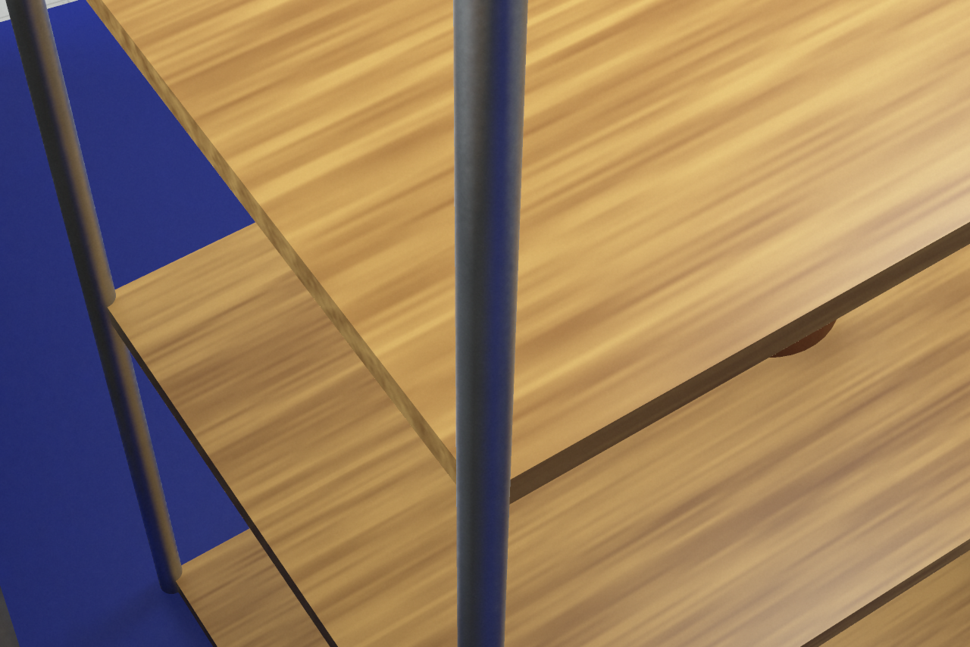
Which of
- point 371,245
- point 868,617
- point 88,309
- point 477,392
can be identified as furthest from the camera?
point 868,617

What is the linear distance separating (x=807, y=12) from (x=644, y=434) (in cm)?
21.3

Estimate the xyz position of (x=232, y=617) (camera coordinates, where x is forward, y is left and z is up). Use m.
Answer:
(0.872, 0.116, -0.135)

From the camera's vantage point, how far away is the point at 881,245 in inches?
18.21

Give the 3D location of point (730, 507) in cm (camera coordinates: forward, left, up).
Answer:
(66.3, -8.6, -6.5)

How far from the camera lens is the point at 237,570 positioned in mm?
886

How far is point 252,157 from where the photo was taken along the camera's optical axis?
47.8 cm

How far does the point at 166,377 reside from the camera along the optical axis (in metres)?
0.69

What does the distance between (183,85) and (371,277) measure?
3.21 inches

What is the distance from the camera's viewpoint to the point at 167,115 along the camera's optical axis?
3.522 feet

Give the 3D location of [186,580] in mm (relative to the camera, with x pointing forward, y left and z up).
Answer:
(883, 139, -120)

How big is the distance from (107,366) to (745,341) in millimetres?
365

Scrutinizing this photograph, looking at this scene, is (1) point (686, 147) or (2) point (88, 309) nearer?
(1) point (686, 147)

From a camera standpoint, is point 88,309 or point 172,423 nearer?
point 88,309

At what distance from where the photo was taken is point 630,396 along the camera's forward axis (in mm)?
435

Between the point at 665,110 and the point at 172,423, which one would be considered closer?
the point at 665,110

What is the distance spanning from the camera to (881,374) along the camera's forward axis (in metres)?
0.70

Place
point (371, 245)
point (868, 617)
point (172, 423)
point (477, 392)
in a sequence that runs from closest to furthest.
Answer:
point (477, 392)
point (371, 245)
point (868, 617)
point (172, 423)

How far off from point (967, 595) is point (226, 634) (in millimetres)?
344

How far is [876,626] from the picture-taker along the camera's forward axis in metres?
0.87

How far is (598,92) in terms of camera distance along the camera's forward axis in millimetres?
493

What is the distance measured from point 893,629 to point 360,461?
318mm

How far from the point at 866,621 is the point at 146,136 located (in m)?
0.48
